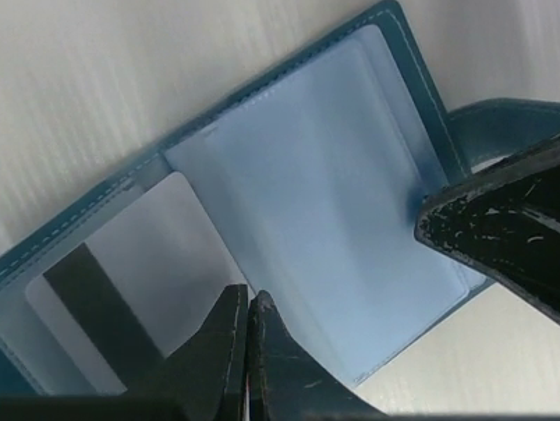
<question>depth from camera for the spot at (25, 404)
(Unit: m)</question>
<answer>Somewhere near 0.033 m.</answer>
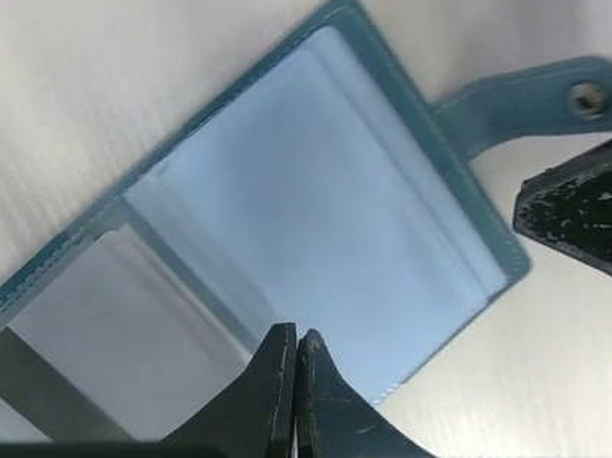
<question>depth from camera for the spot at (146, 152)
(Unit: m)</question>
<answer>Somewhere near 0.156 m.</answer>
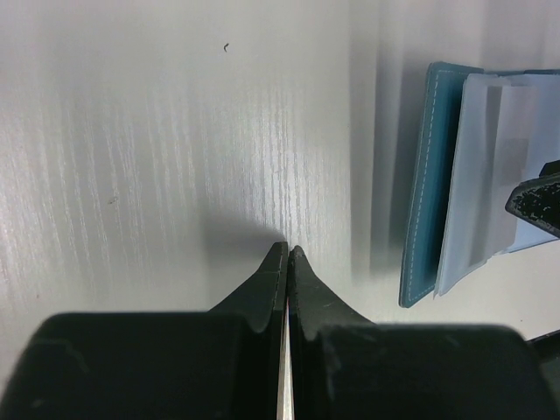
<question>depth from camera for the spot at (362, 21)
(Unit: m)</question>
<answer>Somewhere near 0.142 m.</answer>
